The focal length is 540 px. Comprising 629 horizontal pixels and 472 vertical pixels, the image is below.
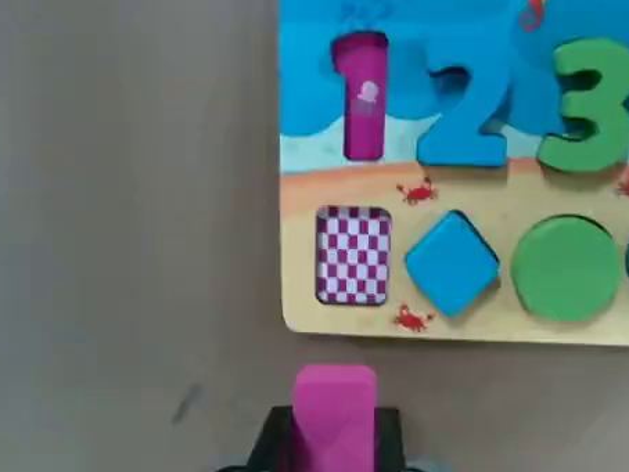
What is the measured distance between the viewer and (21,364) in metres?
0.205

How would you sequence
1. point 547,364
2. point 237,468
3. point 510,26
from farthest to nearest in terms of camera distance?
point 547,364 > point 510,26 > point 237,468

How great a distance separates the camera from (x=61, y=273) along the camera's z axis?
0.195 m

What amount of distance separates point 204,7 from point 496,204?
0.107 m

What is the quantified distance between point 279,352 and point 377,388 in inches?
1.48

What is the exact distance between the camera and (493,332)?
0.170 m

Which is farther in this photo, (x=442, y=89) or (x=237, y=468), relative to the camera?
(x=442, y=89)

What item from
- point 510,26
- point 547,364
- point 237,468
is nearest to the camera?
point 237,468

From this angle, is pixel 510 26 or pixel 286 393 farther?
pixel 286 393

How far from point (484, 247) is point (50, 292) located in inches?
5.89

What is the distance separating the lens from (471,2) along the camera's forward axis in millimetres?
150

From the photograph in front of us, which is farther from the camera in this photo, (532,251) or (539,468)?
(539,468)

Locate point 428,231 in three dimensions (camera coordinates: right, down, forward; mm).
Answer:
(35, -1, 163)

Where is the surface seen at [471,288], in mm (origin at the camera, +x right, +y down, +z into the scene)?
(49, 16, 162)

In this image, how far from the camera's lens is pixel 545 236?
157 mm

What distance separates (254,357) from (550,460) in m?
0.117

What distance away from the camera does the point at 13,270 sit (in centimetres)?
19.7

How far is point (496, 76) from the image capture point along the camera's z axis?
152 millimetres

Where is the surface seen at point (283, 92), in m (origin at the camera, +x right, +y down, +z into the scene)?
(-0.009, -0.043, 0.163)

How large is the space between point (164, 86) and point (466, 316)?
0.121 m

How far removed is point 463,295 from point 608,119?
66 mm

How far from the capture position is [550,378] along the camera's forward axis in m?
0.182

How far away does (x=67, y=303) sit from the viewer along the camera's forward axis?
19.7cm
